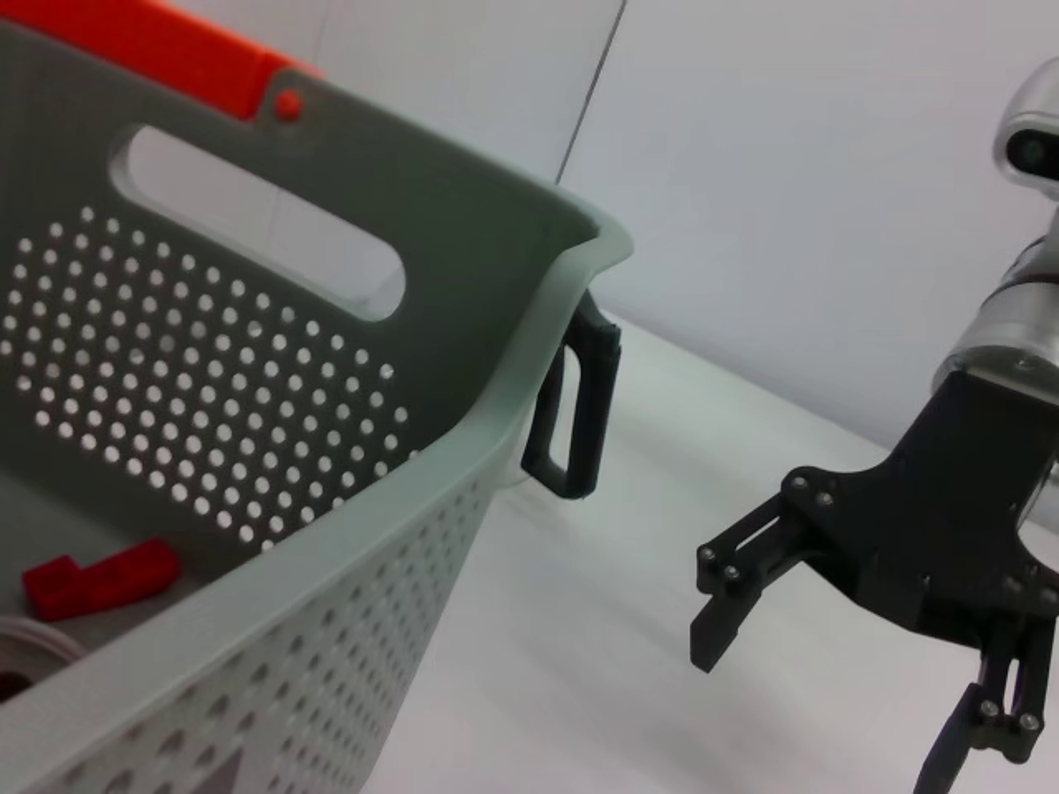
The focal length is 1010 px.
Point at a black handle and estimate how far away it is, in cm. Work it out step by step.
Location: (593, 338)
Edges: (554, 492), (599, 311)
Size in the image = sqrt((599 - 554)**2 + (492 - 311)**2) = 187 px
Real size ~ 9.4 cm
Depth = focal length * real size / size in the image = 1010 * 9.4 / 187 = 50.8 cm
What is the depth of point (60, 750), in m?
0.11
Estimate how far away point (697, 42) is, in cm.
81.2
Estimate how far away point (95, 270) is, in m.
0.35
